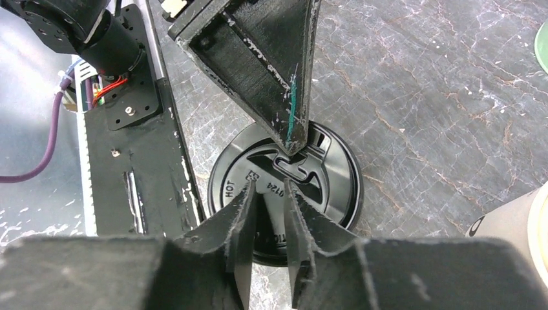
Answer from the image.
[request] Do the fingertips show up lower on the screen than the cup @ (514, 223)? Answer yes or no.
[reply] no
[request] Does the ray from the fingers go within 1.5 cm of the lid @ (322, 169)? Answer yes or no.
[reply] no
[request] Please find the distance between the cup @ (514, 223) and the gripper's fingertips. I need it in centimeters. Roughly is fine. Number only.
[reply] 13
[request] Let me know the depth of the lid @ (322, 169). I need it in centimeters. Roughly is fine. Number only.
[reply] 15
